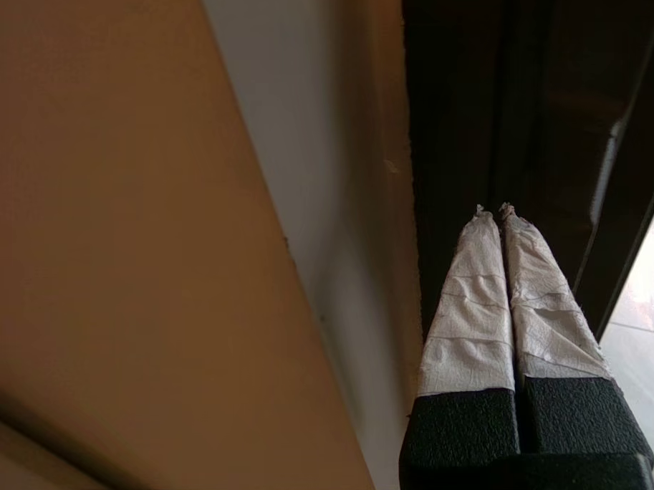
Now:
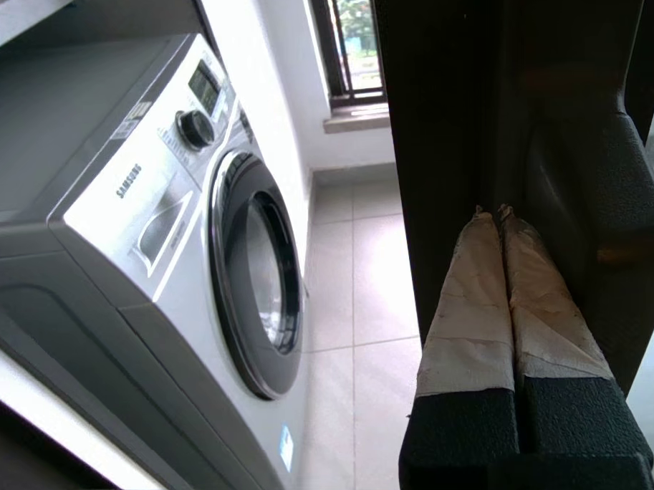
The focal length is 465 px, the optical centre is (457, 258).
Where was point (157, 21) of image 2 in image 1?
out of view
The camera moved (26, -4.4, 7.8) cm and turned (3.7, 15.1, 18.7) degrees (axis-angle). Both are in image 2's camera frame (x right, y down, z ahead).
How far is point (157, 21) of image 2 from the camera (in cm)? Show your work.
Same point in image 1: out of view, so can't triangulate
Depth by eye ≈ 82.8 cm
